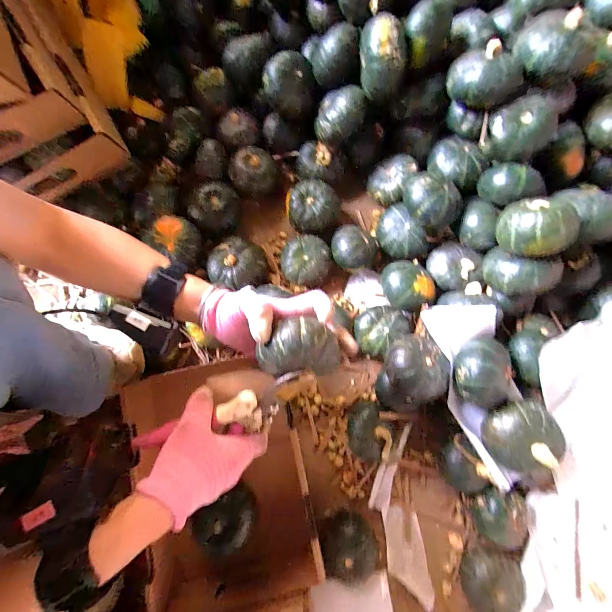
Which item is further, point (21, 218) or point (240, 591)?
point (240, 591)

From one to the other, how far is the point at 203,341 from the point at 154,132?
0.380 meters

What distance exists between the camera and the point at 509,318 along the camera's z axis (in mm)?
501

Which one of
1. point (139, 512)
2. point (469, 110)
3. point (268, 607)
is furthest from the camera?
point (469, 110)

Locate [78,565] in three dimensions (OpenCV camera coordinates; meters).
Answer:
(-0.172, 0.196, 0.225)

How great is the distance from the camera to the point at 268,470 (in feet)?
1.507

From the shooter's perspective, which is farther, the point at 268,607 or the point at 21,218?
the point at 268,607

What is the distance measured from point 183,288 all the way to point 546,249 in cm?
43.2

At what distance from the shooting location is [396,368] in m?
0.393

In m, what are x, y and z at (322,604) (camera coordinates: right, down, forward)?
(0.024, 0.425, 0.426)

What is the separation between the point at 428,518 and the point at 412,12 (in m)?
0.718

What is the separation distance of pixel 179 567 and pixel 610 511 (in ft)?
2.057

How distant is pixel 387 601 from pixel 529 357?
38.6 centimetres

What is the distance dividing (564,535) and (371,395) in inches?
12.91

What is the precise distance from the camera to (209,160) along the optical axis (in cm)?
50.0

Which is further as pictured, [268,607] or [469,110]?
[469,110]

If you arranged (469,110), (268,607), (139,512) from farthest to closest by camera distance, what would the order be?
(469,110)
(268,607)
(139,512)

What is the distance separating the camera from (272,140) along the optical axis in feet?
1.782

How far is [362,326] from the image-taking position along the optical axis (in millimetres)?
463

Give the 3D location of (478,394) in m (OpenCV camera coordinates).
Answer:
(0.220, 0.112, 0.376)

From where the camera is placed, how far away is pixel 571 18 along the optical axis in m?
0.337

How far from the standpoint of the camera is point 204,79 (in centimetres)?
49.8

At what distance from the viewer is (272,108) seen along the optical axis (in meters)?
0.494
